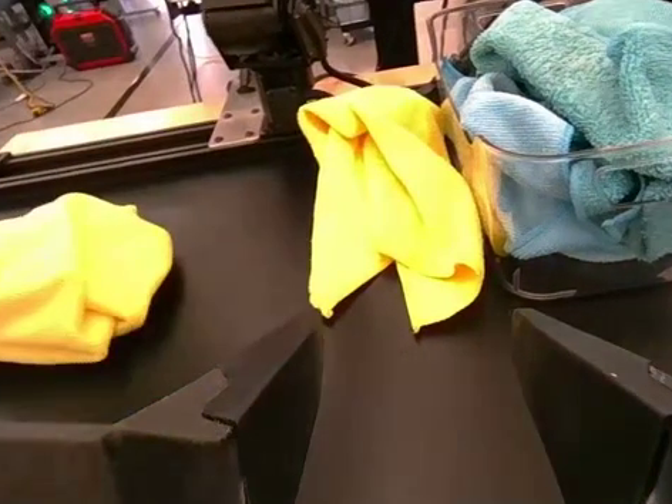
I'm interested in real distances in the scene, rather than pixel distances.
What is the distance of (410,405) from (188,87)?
3.349m

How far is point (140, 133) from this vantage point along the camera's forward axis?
55.2 centimetres

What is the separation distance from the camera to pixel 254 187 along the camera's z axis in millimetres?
430

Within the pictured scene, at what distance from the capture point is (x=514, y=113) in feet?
0.740

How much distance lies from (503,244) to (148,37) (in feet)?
15.233

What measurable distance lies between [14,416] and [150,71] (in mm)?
3790

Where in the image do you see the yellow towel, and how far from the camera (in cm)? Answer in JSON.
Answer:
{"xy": [396, 198], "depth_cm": 32.6}

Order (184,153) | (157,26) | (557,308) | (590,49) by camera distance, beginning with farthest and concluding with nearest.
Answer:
(157,26)
(184,153)
(557,308)
(590,49)

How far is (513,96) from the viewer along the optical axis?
0.228 m

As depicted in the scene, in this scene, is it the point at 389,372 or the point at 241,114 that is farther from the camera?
the point at 241,114

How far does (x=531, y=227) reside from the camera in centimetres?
24.5

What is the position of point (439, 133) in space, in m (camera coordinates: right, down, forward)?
(0.085, -0.098, 0.373)

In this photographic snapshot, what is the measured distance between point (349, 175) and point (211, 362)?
0.163 metres

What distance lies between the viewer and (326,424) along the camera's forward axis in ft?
0.786

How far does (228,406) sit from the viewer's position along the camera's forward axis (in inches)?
2.54

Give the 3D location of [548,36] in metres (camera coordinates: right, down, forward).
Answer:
(0.111, -0.112, 0.230)

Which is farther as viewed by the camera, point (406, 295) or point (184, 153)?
point (184, 153)

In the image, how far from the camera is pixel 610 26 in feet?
0.771
